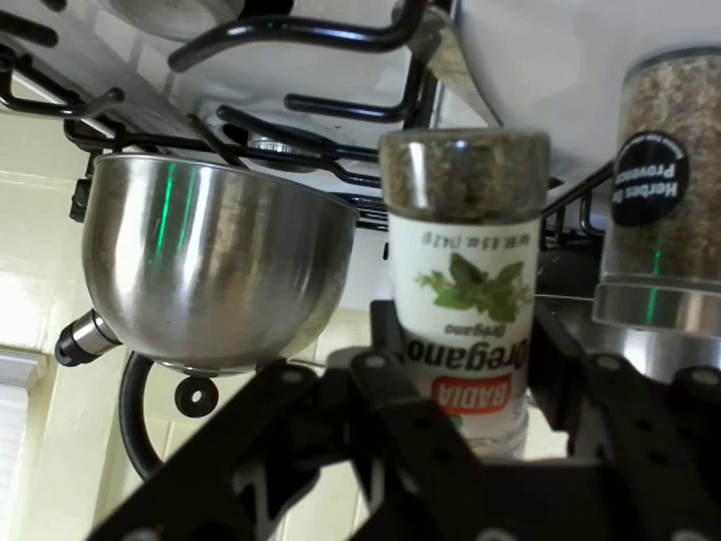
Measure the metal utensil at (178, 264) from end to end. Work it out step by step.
Real span ≈ 17.5 cm
Opposite edges: (83, 247), (339, 294)
Apparent span = √((339 - 83)² + (294 - 247)²) = 260 px
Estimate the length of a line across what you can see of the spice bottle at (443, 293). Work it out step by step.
Real span ≈ 3.5 cm
Opposite edges: (393, 293), (533, 293)
Apparent span = 533 - 393 = 140 px
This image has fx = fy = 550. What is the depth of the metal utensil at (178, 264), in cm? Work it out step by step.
Depth = focal length · real span / apparent span = 550 · 17.5 / 260 = 37.0 cm
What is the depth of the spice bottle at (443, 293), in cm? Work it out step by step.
Depth = focal length · real span / apparent span = 550 · 3.5 / 140 = 13.8 cm
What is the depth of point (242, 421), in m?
0.10
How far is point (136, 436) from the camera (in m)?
0.41
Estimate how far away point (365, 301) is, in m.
0.60
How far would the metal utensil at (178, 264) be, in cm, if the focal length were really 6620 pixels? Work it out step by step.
Depth = focal length · real span / apparent span = 6620 · 17.5 / 260 = 445.6 cm
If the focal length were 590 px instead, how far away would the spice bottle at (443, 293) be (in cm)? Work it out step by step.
Depth = focal length · real span / apparent span = 590 · 3.5 / 140 = 14.8 cm
